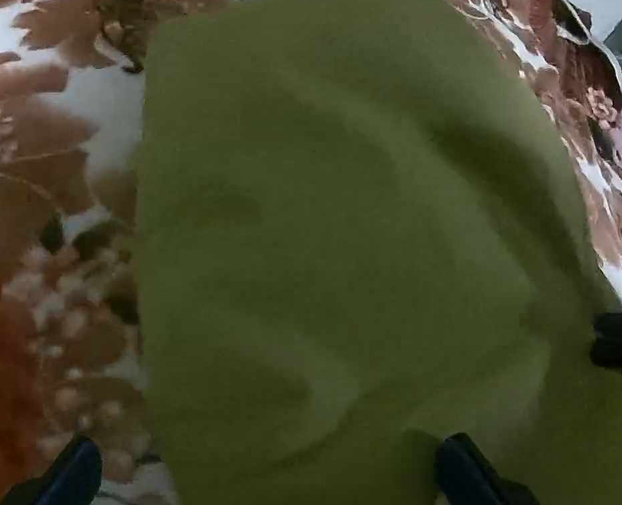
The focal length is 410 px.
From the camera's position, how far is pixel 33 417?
12.2 cm

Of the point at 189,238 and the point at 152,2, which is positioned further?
the point at 152,2

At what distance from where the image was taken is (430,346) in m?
0.136

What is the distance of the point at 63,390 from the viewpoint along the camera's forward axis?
0.132 m

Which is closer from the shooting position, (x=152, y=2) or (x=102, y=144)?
(x=102, y=144)

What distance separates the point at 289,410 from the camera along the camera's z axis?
11.8cm

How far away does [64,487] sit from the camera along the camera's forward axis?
0.237ft

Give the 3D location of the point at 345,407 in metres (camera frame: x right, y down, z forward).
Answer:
(0.012, 0.048, 0.122)

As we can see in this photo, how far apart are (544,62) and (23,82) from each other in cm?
78.0

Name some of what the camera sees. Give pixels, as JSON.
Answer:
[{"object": "olive green garment", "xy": [329, 285]}]

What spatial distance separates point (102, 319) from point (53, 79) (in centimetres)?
17.6

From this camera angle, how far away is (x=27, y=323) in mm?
139

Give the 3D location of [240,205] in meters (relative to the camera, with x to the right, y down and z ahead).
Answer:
(-0.023, -0.016, 0.138)

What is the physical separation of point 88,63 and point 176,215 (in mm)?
186

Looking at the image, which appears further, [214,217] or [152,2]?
[152,2]

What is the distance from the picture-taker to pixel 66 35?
0.800 feet

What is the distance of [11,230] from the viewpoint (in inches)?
6.11

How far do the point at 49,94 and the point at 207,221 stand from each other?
0.170m
